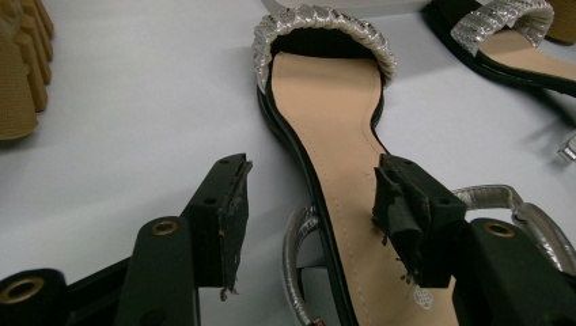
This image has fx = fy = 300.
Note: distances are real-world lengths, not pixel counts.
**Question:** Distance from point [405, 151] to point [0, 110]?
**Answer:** 209 millimetres.

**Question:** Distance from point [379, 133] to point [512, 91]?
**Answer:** 168 millimetres.

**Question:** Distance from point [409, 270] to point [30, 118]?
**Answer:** 166 millimetres.

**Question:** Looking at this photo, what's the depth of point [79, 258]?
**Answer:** 120 millimetres.

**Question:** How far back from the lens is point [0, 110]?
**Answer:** 115 millimetres.

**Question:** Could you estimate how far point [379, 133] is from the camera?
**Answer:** 200 millimetres.

